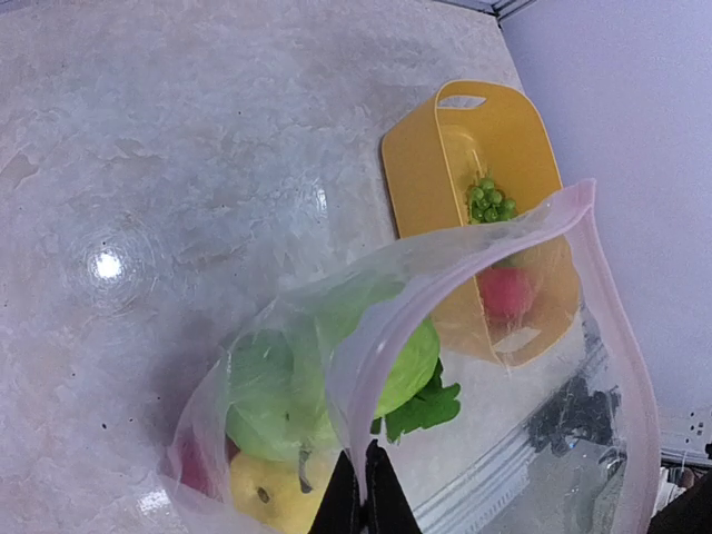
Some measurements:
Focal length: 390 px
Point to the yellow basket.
(417, 167)

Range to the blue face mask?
This photo doesn't show any blue face mask.

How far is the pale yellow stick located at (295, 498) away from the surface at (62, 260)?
I'd need a view that shows the pale yellow stick, and this one doesn't.

